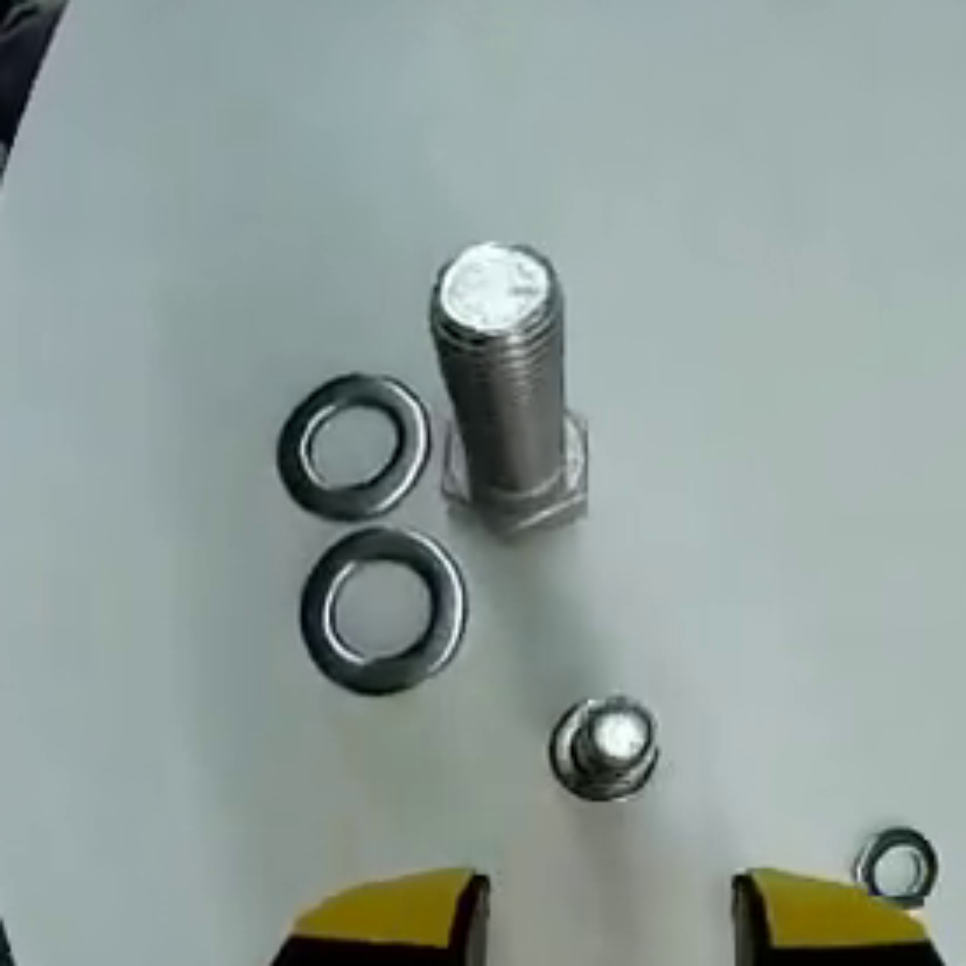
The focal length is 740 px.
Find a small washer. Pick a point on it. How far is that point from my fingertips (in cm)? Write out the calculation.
Where the fingertips would meet: pixel (649, 857), depth ≈ 12.8 cm
Small washer: pixel (379, 544), depth ≈ 15.1 cm
Forward = object depth - fingertip depth = 15.1 - 12.8 = 2.3 cm
Right of the fingertips ≈ -5.5 cm
Down from the fingertips ≈ -5.8 cm
Total distance = sqrt(forward^2 + right^2 + down^2) = sqrt(2.3^2 + (-5.5)^2 + (-5.8)^2) = 8.3 cm
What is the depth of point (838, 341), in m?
0.17
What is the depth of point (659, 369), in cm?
16.8
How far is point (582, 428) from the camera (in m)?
0.15
